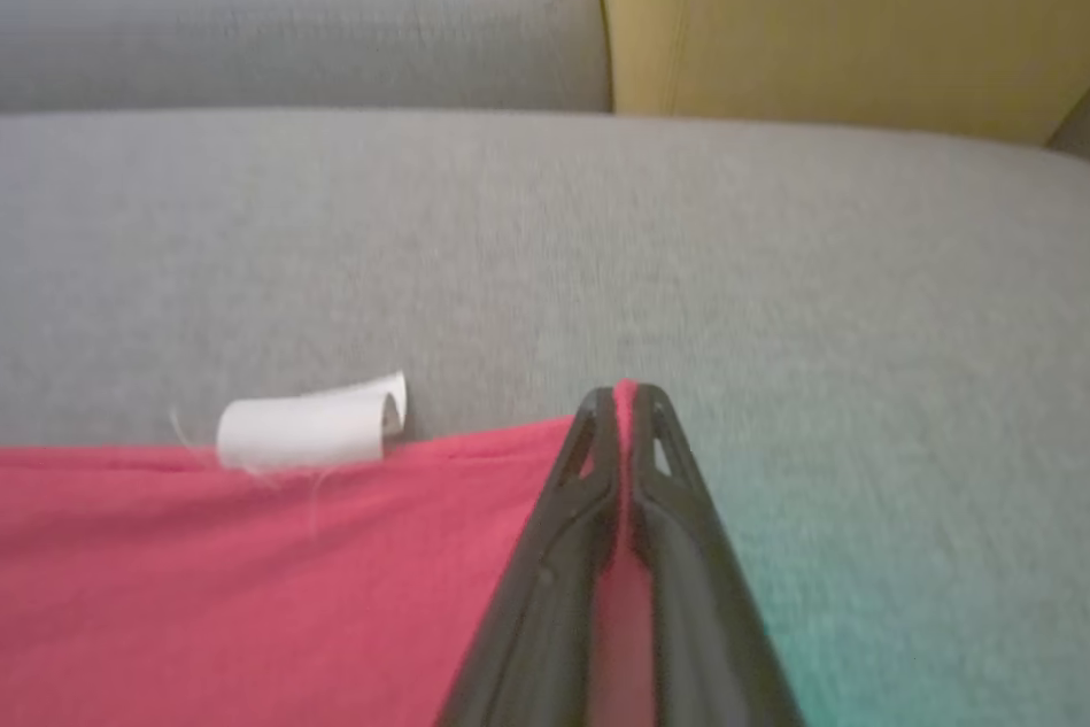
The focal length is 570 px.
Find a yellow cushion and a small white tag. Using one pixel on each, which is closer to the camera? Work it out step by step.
Yellow cushion: at (859, 4), depth ~ 29.2 cm
Small white tag: at (311, 424), depth ~ 12.4 cm
Depths: 12.4 < 29.2
Closer: small white tag
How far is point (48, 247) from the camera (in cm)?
16.3
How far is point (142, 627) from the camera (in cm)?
10.4
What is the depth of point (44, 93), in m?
0.33
